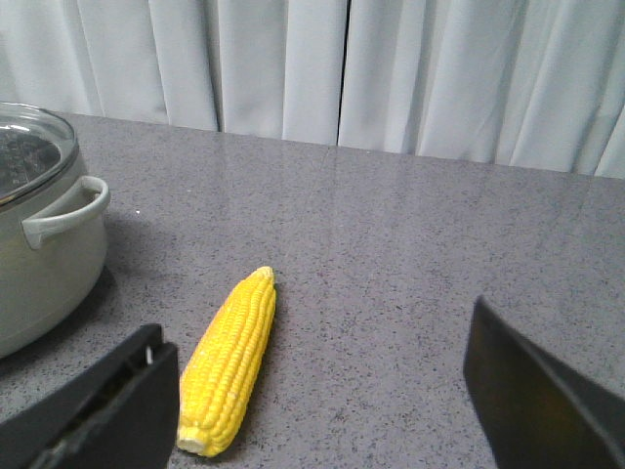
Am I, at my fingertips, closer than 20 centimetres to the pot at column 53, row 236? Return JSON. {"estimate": false}
